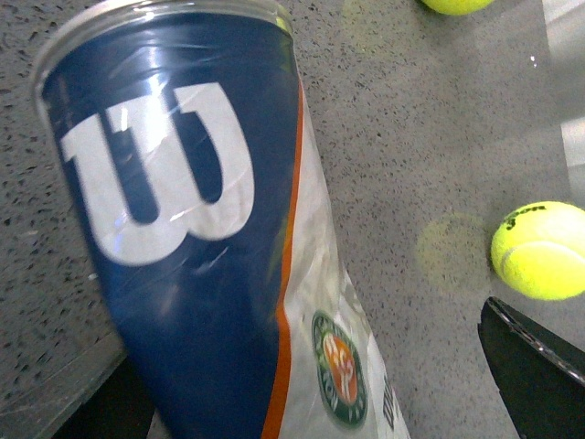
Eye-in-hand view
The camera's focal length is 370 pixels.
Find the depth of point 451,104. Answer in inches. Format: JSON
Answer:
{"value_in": 10.4}
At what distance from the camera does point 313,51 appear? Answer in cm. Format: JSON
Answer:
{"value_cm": 19.2}
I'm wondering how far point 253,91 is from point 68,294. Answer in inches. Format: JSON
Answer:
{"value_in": 3.5}
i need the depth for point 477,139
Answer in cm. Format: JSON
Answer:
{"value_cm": 27.9}
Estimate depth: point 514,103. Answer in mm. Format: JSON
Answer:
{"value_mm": 324}
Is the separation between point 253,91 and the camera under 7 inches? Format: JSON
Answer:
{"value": true}
